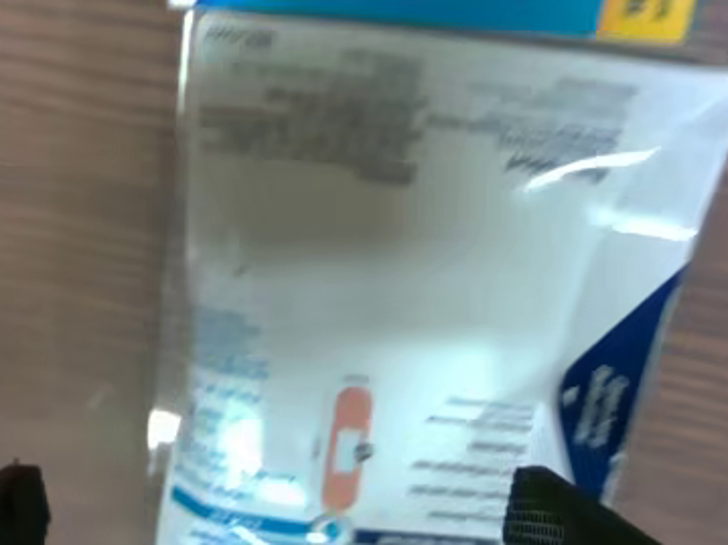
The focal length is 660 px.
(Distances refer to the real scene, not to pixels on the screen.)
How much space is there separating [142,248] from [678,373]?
0.412 ft

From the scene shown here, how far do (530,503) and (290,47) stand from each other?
0.246 feet

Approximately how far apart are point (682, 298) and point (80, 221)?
138mm

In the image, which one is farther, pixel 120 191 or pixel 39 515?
pixel 120 191

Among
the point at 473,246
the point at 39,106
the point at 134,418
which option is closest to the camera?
the point at 473,246

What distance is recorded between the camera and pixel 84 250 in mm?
155

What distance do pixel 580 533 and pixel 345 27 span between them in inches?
3.00

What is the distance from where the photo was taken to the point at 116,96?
0.473 ft

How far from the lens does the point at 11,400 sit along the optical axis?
0.168m

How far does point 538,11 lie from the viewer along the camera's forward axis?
0.333ft

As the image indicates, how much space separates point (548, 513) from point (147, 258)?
0.354ft

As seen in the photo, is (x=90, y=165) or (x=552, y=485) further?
(x=90, y=165)

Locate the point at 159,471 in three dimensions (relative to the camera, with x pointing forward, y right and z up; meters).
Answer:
(0.172, -0.055, -0.054)

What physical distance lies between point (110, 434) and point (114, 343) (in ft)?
0.088

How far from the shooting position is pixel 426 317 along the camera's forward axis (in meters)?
0.117

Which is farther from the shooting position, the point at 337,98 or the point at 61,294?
the point at 61,294

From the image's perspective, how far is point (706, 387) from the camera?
158 mm

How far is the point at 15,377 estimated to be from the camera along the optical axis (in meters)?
0.166

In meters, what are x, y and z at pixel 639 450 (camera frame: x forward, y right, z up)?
(0.163, 0.063, -0.041)

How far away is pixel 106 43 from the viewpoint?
0.141 metres

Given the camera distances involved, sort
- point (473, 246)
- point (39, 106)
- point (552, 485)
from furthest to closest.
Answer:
point (39, 106)
point (473, 246)
point (552, 485)

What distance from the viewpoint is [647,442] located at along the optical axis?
0.162 m

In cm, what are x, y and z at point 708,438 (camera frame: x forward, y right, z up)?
(16.1, 7.7, -3.7)
